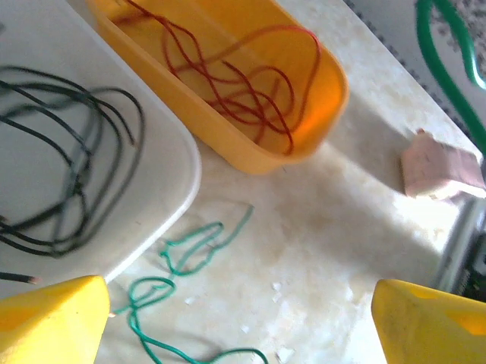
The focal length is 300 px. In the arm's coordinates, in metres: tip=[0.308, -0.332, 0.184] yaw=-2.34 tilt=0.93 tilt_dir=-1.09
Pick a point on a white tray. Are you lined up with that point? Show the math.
White tray: pixel (44, 37)
Where the gripper would land, going straight down: (156, 304)
Gap right in the image ≈ -0.123 m
Gap up in the image ≈ 0.211 m
Image right, in the arm's axes = (cos(yaw), sin(yaw)) = (cos(-2.34), sin(-2.34)) = (-0.696, -0.718)
Image up, in the arm's axes = (-sin(yaw), cos(yaw)) = (0.718, -0.696)
Move = gap right * image right + gap up * image up = -0.123 * (-0.696, -0.718) + 0.211 * (0.718, -0.696) = (0.237, -0.059) m
Target = tip + move = (0.308, -0.332) + (0.237, -0.059) = (0.545, -0.391) m
Distance to move = sqrt(0.237^2 + (-0.059)^2) = 0.244 m
Lined up (within 0.02 m)? 0.244 >= 0.02, so no
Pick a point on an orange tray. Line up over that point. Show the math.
Orange tray: pixel (220, 23)
Where the gripper would land, going straight down: (156, 304)
Gap right in the image ≈ 0.034 m
Gap up in the image ≈ 0.304 m
Image right, in the arm's axes = (cos(yaw), sin(yaw)) = (cos(-2.34), sin(-2.34)) = (-0.696, -0.718)
Image up, in the arm's axes = (-sin(yaw), cos(yaw)) = (0.718, -0.696)
Move = gap right * image right + gap up * image up = 0.034 * (-0.696, -0.718) + 0.304 * (0.718, -0.696) = (0.195, -0.236) m
Target = tip + move = (0.308, -0.332) + (0.195, -0.236) = (0.503, -0.568) m
Distance to move = sqrt(0.195^2 + (-0.236)^2) = 0.306 m
Lined up before the move (within 0.02 m)? 0.306 >= 0.02, so no
